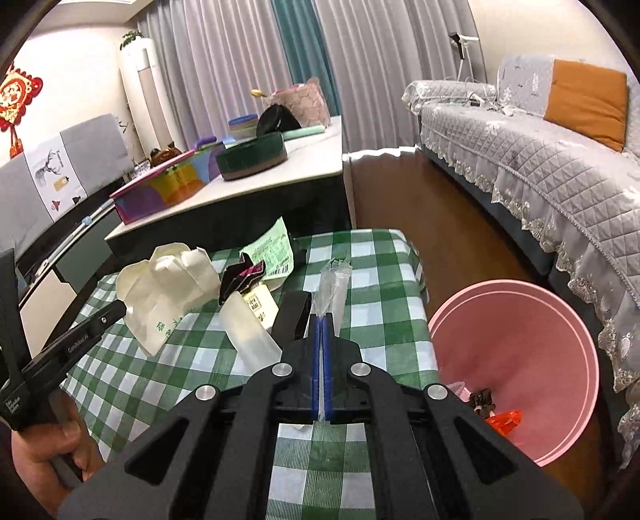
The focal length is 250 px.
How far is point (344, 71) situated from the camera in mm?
1518

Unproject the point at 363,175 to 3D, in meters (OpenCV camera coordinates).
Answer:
(0.282, -0.565, 1.503)

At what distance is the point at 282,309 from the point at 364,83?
2.026 m

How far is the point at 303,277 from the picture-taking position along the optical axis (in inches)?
12.57

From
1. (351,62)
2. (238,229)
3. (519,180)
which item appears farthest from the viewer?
(351,62)

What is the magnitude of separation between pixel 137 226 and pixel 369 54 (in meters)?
2.023

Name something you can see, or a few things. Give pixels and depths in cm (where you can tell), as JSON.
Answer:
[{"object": "pale green printed sachet", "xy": [274, 250], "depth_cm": 33.9}, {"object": "orange scrap", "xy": [505, 420]}, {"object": "cream-coloured packet", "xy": [267, 305], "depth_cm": 24.9}, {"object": "dark pink-edged wrapper", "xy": [243, 278], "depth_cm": 29.8}, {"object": "clear plastic wrapper", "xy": [332, 286]}]

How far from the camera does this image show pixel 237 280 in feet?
0.975

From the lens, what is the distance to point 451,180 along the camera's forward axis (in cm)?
119.7

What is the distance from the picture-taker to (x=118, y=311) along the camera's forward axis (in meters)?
0.178

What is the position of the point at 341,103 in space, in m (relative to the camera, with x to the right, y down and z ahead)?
(0.175, -1.286, 1.680)

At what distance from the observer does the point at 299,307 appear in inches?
9.31

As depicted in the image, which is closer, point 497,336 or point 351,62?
point 497,336

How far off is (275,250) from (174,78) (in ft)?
7.958

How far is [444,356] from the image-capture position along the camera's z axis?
11.96 inches

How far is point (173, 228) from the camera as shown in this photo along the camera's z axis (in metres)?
0.405

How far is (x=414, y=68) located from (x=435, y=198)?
1.359m

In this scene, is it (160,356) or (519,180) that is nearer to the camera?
(160,356)
